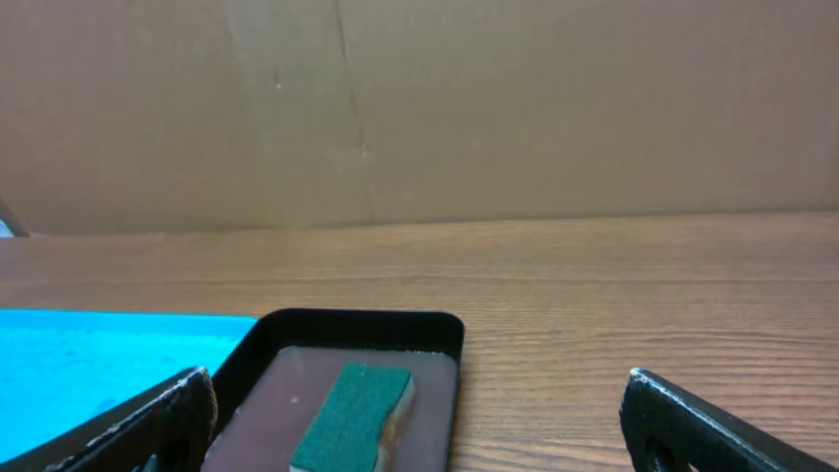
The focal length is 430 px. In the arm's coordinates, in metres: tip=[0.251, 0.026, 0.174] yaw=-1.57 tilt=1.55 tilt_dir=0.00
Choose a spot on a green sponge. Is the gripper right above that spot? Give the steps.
Green sponge: at (350, 432)
Spot straight below the gripper: below the image
Gap right in the image ≈ -0.059 m
Gap up in the image ≈ 0.121 m
Image right, in the arm's axes = (cos(yaw), sin(yaw)) = (cos(-1.57), sin(-1.57)) = (0.001, -1.000)
Image up, in the arm's axes = (-sin(yaw), cos(yaw)) = (1.000, 0.001)
Move = gap right × image right + gap up × image up = -0.059 × (0.001, -1.000) + 0.121 × (1.000, 0.001) = (0.121, 0.059) m
Goal = tip + move = (0.251, 0.026) + (0.121, 0.059) = (0.372, 0.085) m
Distance to move = √(0.121² + 0.059²) = 0.135 m
Lined up (within 0.02 m)? 0.135 ≥ 0.02, so no
